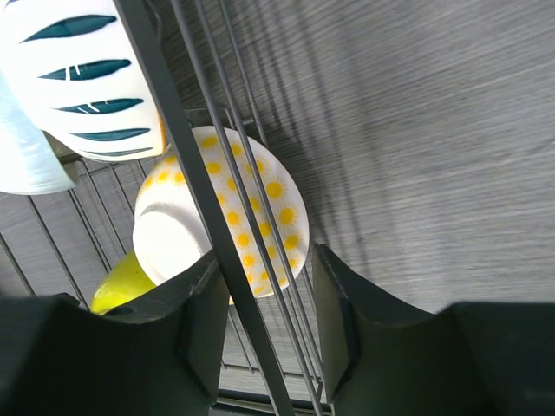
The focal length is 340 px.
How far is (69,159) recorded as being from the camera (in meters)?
0.185

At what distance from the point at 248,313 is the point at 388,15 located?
0.154 m

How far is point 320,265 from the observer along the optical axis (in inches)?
4.44

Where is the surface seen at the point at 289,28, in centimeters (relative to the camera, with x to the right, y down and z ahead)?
(0.6, -10.0, 18.7)

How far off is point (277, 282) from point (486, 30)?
6.25 inches

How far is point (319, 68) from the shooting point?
0.617 feet

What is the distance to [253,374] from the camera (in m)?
0.321

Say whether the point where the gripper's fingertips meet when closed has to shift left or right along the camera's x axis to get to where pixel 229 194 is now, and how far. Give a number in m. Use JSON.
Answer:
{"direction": "left", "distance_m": 0.024}

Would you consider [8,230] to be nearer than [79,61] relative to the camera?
No

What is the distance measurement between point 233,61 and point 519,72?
0.496 feet

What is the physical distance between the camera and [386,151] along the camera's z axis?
0.621ft

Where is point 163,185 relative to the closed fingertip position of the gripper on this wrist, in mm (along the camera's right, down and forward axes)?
(-61, -30, 37)

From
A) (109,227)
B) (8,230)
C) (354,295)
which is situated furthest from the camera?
(8,230)

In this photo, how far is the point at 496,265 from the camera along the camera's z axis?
18.7 centimetres

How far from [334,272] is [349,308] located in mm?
28

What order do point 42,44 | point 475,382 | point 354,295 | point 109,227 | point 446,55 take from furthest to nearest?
point 109,227, point 446,55, point 42,44, point 354,295, point 475,382

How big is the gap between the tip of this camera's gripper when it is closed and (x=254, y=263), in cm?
4.5

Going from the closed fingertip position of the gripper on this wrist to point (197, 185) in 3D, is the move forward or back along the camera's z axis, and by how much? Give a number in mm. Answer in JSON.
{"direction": "back", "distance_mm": 29}

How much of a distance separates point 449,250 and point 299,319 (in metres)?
0.126

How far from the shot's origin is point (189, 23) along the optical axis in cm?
21.0

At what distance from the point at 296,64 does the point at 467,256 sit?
147 mm

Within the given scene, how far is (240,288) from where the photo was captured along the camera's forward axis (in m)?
0.130

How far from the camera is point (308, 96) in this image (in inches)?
7.75

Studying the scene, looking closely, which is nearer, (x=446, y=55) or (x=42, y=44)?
(x=42, y=44)

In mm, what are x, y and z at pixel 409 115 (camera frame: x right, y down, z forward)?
(69, -48, 177)

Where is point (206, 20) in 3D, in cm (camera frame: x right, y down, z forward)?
(-4.2, -10.9, 19.7)

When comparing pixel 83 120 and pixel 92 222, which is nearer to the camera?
pixel 83 120
